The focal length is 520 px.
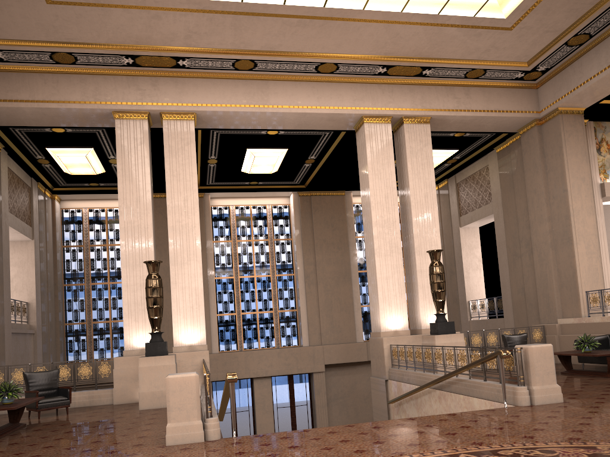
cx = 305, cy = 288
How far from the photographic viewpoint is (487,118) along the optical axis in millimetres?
13504

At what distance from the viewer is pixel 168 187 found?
11.7m

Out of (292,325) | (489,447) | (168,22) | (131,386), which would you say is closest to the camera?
(489,447)

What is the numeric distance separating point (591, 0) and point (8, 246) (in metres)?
14.2

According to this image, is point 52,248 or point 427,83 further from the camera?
point 52,248

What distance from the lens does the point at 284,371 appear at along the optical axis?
18198mm

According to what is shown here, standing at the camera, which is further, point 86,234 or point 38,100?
point 86,234

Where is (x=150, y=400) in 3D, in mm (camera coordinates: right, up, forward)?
(-2844, -2053, 9656)

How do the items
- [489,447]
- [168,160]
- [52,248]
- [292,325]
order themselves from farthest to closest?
[292,325], [52,248], [168,160], [489,447]

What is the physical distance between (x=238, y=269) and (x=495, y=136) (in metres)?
9.66

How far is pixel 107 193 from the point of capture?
1781 cm

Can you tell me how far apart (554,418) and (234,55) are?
9.41 meters

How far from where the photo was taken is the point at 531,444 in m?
5.04

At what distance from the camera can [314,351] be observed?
18.5 metres

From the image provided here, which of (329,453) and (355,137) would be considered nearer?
(329,453)

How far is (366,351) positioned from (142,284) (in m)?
9.73

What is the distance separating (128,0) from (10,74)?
359cm

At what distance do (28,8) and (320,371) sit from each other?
1322 cm

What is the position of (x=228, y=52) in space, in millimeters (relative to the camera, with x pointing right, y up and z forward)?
(-1634, 5042, 11200)

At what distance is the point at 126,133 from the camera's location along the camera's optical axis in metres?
11.6

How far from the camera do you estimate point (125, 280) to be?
11.3 metres

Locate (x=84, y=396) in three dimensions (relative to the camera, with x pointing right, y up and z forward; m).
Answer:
(-4.54, -2.22, 10.80)

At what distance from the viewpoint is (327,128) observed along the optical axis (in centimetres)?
1343
